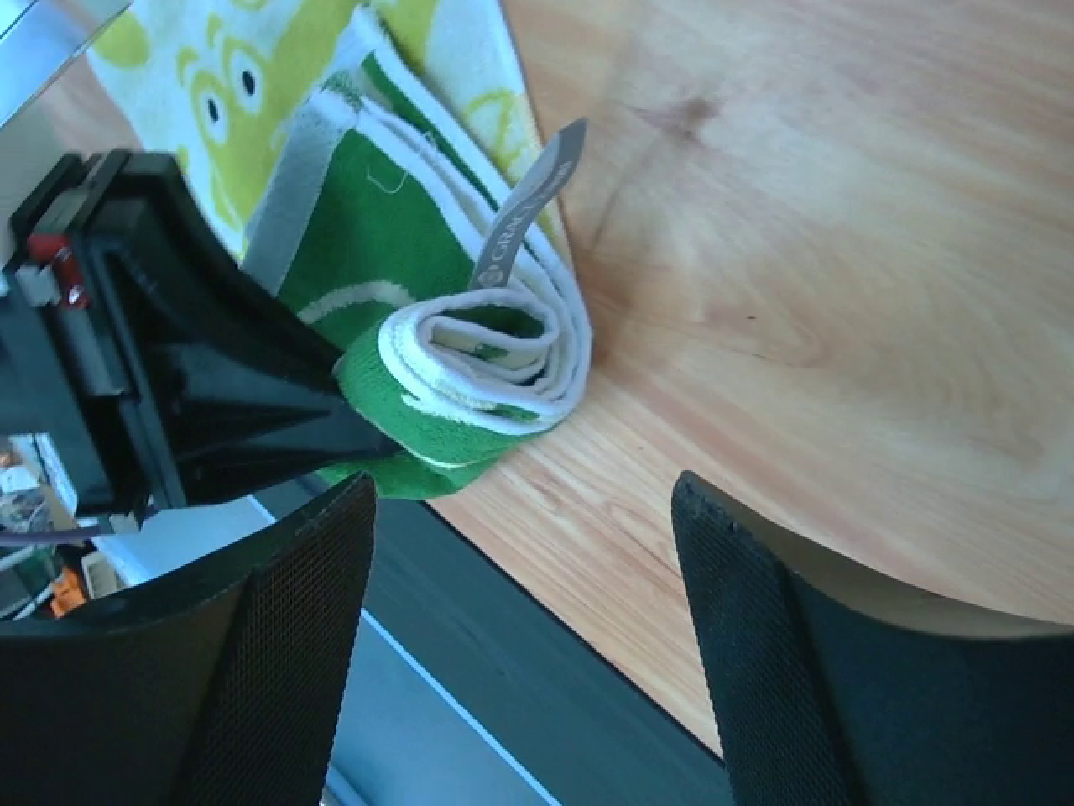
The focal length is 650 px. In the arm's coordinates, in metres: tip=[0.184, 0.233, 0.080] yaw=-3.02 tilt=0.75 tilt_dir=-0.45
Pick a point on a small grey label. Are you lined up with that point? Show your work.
Small grey label: at (554, 168)
Spot straight below the gripper: (666, 383)
Offset right in the picture ≈ -0.024 m
Offset up in the picture ≈ 0.062 m
Picture right, in the arm's axes = (cos(yaw), sin(yaw)) = (cos(-3.02), sin(-3.02)) = (-0.993, -0.121)
Picture up, in the arm's axes = (-sin(yaw), cos(yaw)) = (0.121, -0.993)
Move = offset right × picture right + offset up × picture up = -0.024 × (-0.993, -0.121) + 0.062 × (0.121, -0.993) = (0.031, -0.059) m
Target = tip + move = (0.184, 0.233) + (0.031, -0.059) = (0.215, 0.174) m
Distance to move = √(0.031² + (-0.059)²) = 0.067 m
Lined up (within 0.02 m)? 0.067 ≥ 0.02, so no
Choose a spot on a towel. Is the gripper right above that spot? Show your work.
Towel: at (375, 217)
Spot straight below the gripper: (666, 383)
Offset right in the picture ≈ -0.104 m
Offset up in the picture ≈ 0.039 m
Picture right, in the arm's axes = (cos(yaw), sin(yaw)) = (cos(-3.02), sin(-3.02)) = (-0.993, -0.121)
Picture up, in the arm's axes = (-sin(yaw), cos(yaw)) = (0.121, -0.993)
Move = offset right × picture right + offset up × picture up = -0.104 × (-0.993, -0.121) + 0.039 × (0.121, -0.993) = (0.108, -0.026) m
Target = tip + move = (0.184, 0.233) + (0.108, -0.026) = (0.292, 0.207) m
Distance to move = √(0.108² + (-0.026)²) = 0.111 m
Lined up (within 0.02 m)? 0.111 ≥ 0.02, so no
